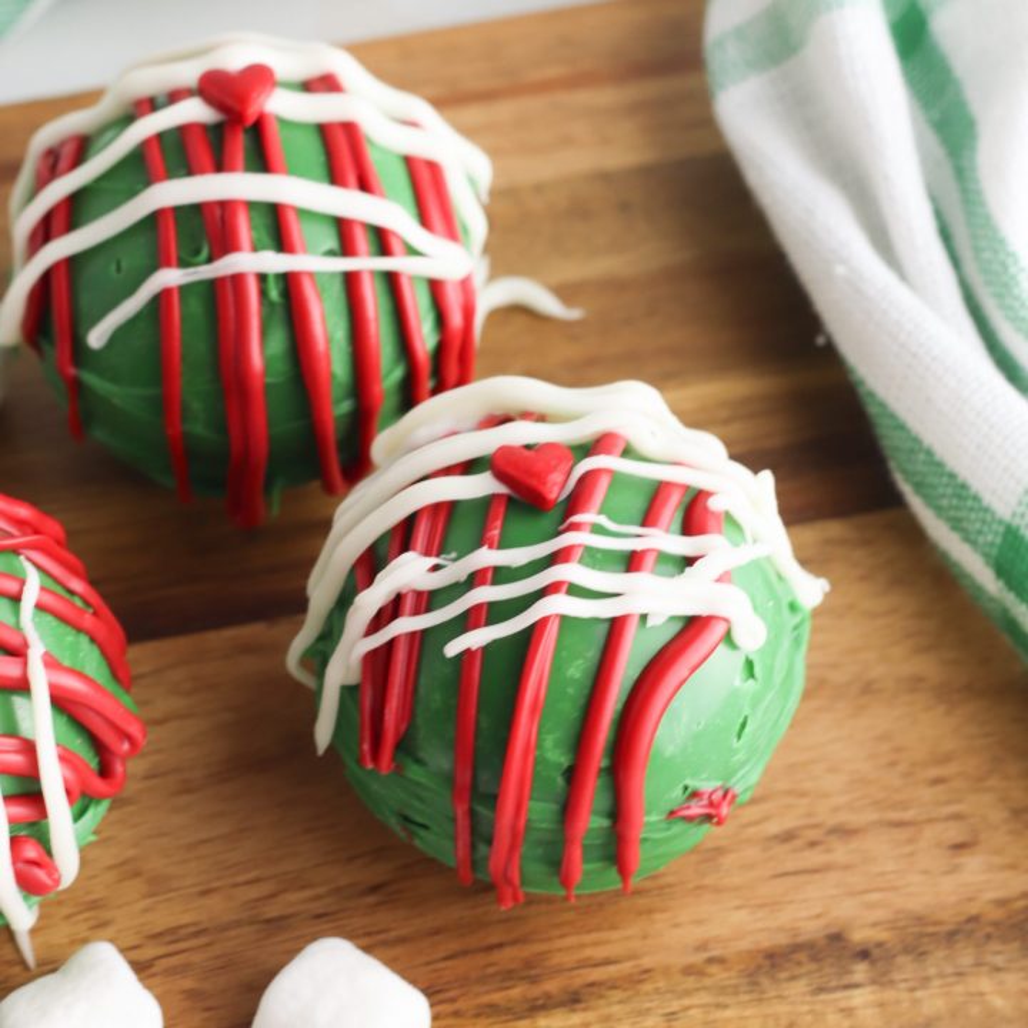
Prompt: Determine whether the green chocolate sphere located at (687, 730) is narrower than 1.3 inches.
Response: no

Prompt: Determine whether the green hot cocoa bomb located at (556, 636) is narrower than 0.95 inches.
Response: no

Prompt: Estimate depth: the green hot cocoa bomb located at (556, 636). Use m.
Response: Roughly 0.270 metres from the viewpoint.

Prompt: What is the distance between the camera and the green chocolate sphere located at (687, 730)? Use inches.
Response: That's 10.8 inches.

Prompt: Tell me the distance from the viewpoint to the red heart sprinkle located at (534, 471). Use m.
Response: Maybe 0.278 metres.

